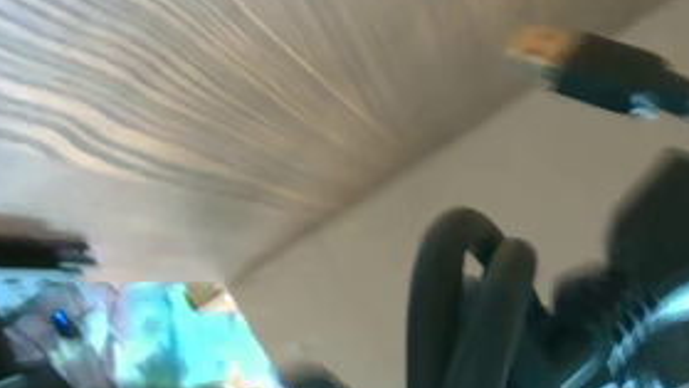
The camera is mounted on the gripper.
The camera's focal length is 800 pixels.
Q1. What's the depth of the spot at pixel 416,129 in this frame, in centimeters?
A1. ~83.7 cm.

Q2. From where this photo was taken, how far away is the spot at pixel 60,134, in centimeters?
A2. ~46.6 cm.

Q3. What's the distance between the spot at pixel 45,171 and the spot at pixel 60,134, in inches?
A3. ~1.6 in.

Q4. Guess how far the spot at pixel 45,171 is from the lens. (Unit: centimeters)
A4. ~49.6 cm.

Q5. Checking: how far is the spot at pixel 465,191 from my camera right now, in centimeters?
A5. ~95.0 cm.

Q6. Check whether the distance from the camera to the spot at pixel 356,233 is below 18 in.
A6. Nope.

